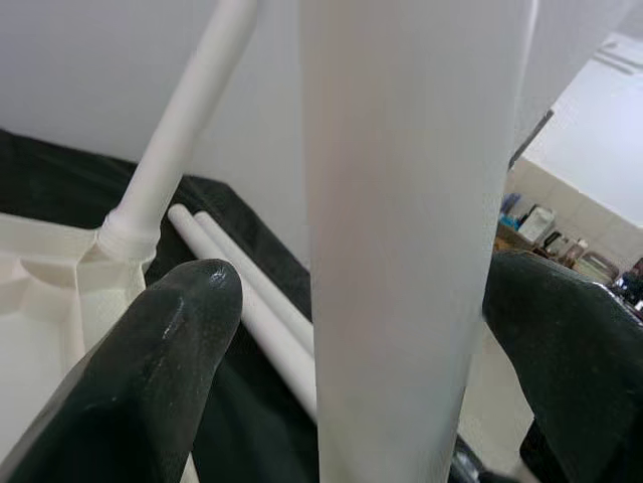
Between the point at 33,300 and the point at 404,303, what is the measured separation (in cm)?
35.2

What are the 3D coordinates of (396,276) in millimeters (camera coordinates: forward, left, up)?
(79, -14, -7)

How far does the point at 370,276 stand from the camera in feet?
0.260

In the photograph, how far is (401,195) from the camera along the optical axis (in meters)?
0.072

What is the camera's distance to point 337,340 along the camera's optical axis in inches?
3.44

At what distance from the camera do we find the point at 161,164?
0.355m

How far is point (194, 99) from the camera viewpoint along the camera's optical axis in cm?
33.9

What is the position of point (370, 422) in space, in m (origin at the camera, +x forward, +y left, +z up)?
(0.088, -0.010, -0.040)

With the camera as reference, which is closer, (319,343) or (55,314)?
(319,343)

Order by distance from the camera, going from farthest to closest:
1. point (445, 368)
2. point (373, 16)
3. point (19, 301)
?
1. point (19, 301)
2. point (445, 368)
3. point (373, 16)

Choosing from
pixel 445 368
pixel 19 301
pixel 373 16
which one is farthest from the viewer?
pixel 19 301

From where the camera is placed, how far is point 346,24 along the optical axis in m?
0.064

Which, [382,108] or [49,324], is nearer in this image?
[382,108]

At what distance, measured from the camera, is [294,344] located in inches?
15.76

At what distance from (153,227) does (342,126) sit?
1.164 ft

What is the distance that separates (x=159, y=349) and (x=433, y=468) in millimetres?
67

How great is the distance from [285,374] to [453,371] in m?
0.323

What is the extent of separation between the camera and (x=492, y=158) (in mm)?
73

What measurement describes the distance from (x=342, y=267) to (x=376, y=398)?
0.030 metres

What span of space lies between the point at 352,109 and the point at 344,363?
0.052 metres

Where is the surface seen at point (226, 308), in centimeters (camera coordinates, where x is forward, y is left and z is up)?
(8.8, 2.1, -1.5)

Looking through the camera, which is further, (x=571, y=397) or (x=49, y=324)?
(x=49, y=324)

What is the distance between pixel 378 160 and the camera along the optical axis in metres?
0.070
